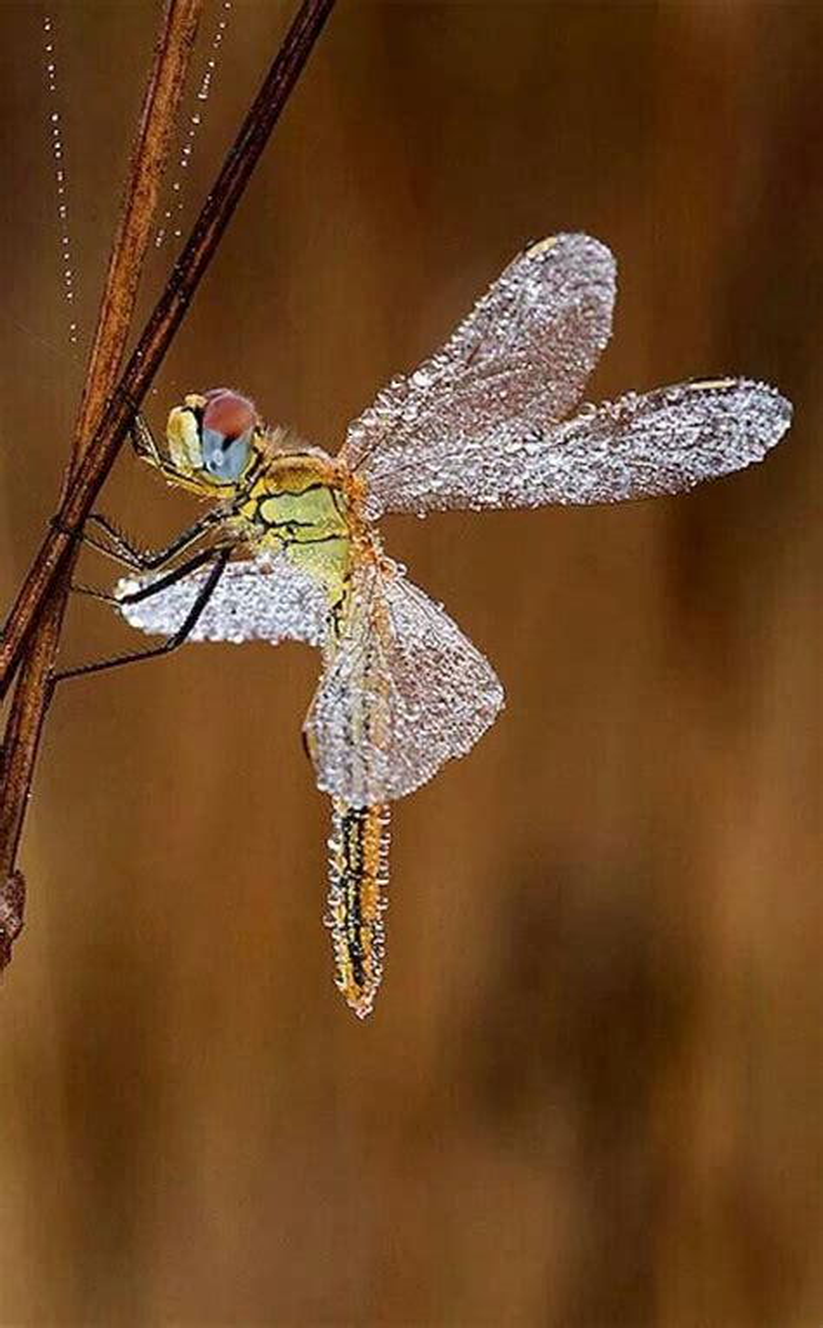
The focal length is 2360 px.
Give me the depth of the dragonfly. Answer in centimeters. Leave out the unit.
14.0
